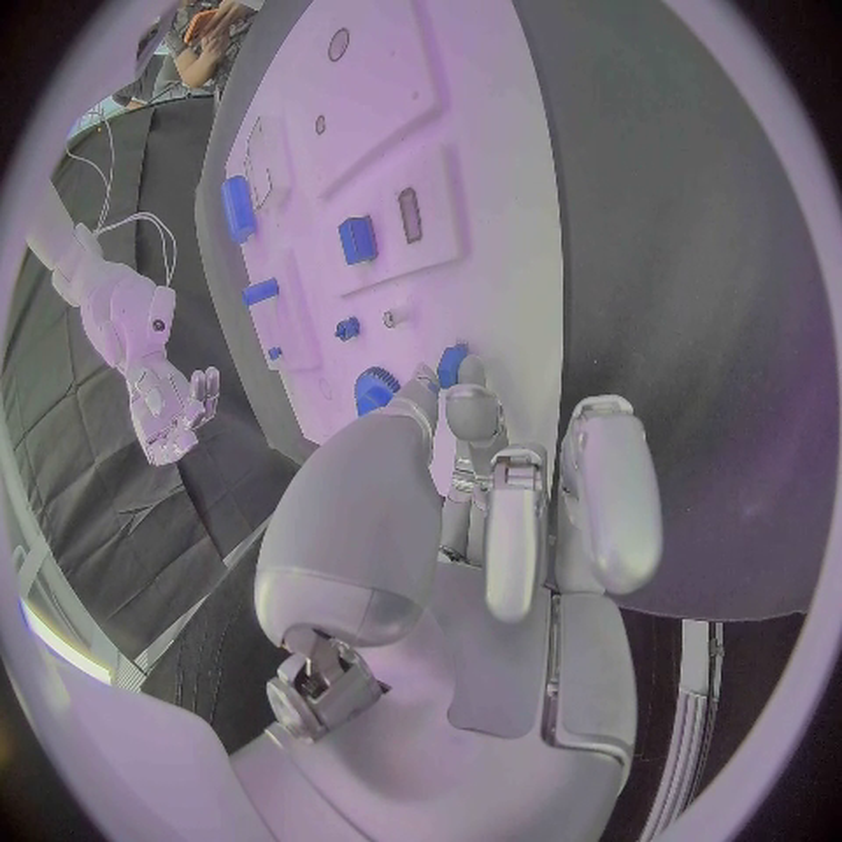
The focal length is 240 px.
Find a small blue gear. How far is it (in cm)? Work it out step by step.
Location: (376, 386)
Edge pixels: (357, 406), (389, 374)
Apparent size = √((389 − 357)² + (406 − 374)²) = 45 px
Actual size ≈ 4.0 cm
Depth = focal length × actual size / apparent size = 240 × 4.0 / 45 = 21.3 cm
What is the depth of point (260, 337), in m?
0.303
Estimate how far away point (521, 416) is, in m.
0.145
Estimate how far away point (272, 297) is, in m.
0.216
